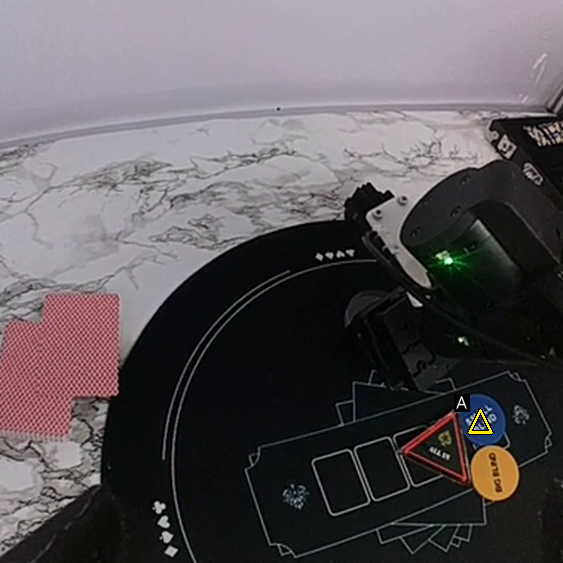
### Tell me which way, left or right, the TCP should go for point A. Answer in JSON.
{"estimate": "right"}

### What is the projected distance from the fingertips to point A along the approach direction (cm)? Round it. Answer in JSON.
{"estimate_cm": 25}

